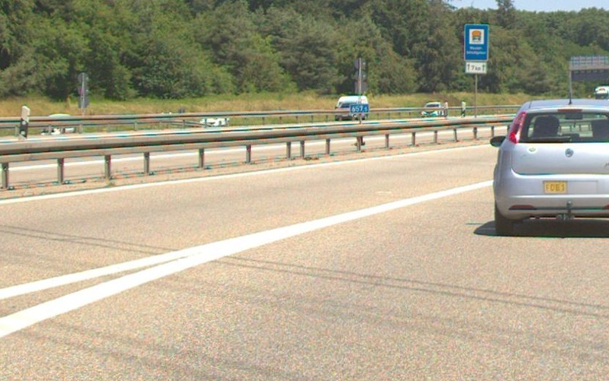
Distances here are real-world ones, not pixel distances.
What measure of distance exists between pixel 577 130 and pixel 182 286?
7322 millimetres

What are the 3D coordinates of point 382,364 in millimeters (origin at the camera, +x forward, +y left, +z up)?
(14355, -443, -982)

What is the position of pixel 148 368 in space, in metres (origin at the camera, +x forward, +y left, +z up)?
(14.19, 0.87, -0.98)

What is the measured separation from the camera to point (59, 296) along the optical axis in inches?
747

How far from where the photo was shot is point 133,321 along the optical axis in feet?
55.9

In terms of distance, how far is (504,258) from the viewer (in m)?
23.4

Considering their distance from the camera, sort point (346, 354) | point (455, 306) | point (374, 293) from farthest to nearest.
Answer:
1. point (374, 293)
2. point (455, 306)
3. point (346, 354)

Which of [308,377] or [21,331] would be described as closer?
[308,377]

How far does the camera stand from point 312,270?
2181cm

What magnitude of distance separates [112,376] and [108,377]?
0.13 ft

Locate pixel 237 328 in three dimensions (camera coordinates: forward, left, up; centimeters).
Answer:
(1641, 43, -89)

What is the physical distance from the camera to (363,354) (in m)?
14.9

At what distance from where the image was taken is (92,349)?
15109 millimetres

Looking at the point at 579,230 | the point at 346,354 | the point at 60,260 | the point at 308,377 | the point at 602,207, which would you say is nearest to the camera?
the point at 308,377

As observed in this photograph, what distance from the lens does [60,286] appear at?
19.9m

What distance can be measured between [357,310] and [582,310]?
63.7 inches

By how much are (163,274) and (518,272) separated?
308 centimetres

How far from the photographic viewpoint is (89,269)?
21.8m

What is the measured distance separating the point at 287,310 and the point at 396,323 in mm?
1196

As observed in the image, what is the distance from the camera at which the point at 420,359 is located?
47.9 feet

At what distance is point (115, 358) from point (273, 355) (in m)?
0.92

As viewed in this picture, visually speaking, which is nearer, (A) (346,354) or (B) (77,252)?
(A) (346,354)

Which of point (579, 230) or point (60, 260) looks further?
point (579, 230)
